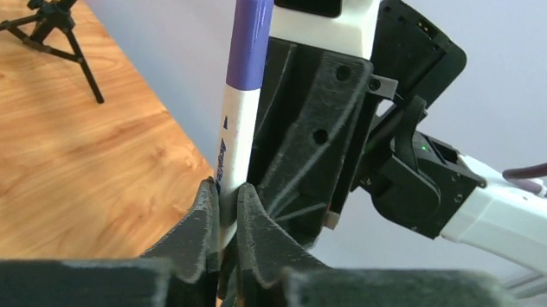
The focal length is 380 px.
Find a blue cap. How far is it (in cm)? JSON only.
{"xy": [254, 6], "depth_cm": 11.5}
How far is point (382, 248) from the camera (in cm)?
66.8
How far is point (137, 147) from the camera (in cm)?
52.3
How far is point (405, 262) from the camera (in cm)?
66.1
